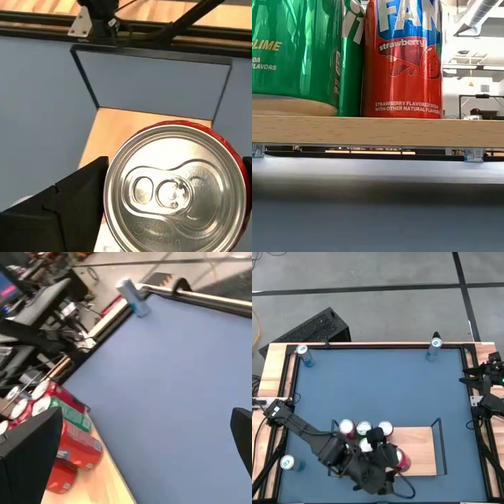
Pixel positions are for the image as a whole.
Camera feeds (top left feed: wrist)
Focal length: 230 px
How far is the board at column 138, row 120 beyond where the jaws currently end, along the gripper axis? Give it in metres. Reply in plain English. To be level with the board at column 138, row 120, the gripper must still advance 0.296m.
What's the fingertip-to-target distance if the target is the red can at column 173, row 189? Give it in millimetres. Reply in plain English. The separation between the fingertips and the red can at column 173, row 189 measures 22mm.
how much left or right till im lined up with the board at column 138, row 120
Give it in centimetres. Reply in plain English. To line the gripper up with the board at column 138, row 120, it needs to move 4.1cm to the left.
